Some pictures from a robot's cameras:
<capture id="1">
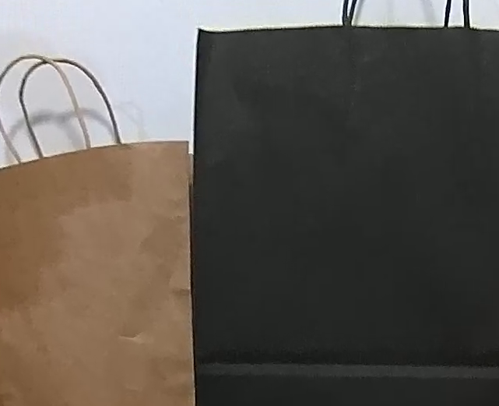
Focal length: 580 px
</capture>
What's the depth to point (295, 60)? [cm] approximately 33.6 cm
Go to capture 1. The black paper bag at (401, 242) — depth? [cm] approximately 31.9 cm
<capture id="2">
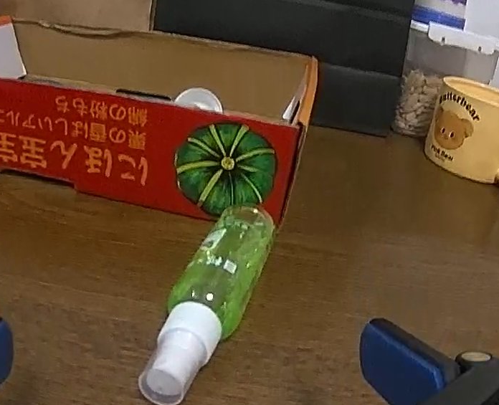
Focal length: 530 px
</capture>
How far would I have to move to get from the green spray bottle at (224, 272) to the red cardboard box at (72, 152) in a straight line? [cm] approximately 14.8 cm
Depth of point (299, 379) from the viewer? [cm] approximately 22.1 cm
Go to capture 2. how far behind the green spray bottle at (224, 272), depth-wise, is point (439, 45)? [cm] approximately 28.4 cm
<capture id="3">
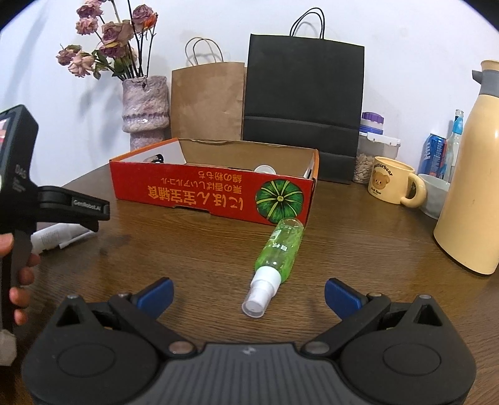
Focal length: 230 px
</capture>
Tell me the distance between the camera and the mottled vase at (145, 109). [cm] approximately 49.0 cm
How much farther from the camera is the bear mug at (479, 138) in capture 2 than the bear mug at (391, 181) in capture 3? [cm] 6.7 cm
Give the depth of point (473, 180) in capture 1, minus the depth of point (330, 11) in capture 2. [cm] -19.0 cm
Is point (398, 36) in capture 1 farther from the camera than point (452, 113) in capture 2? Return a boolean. false
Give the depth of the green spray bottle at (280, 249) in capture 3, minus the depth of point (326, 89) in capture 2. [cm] -32.6 cm
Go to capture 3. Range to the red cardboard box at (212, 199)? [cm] approximately 31.2 cm
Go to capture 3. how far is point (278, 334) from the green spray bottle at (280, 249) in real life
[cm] approximately 7.6 cm
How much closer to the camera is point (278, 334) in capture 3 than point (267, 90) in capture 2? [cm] 35.3 cm
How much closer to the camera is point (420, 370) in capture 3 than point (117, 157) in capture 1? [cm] 36.8 cm
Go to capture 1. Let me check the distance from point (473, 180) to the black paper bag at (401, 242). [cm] approximately 5.5 cm
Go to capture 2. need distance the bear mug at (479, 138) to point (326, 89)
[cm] approximately 16.4 cm
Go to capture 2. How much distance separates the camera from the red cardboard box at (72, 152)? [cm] approximately 32.1 cm
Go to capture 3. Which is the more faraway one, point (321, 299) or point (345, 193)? point (345, 193)
